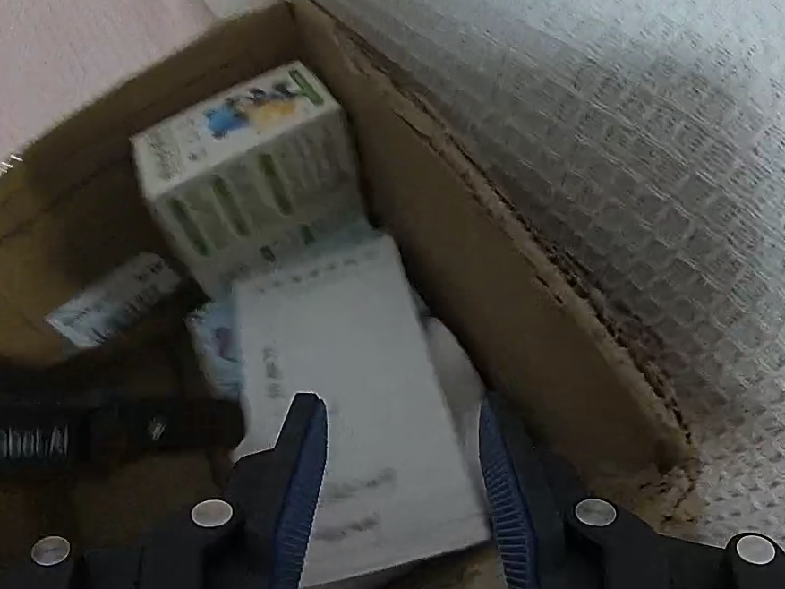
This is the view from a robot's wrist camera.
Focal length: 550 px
width across the carton: 85 mm
